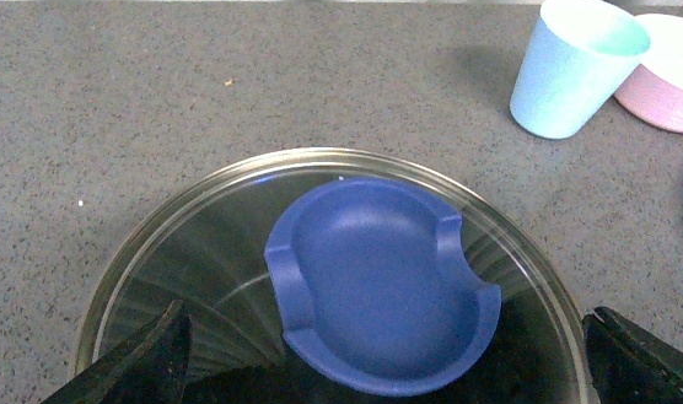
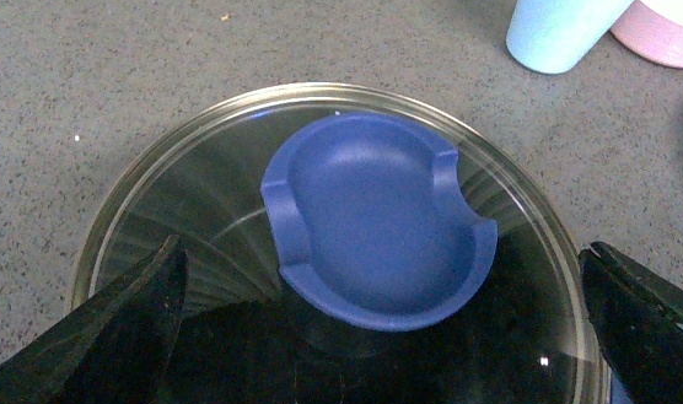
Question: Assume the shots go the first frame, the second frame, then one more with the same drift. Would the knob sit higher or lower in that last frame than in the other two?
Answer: higher

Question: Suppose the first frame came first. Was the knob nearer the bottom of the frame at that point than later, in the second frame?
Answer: yes

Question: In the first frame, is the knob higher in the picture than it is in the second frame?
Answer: no

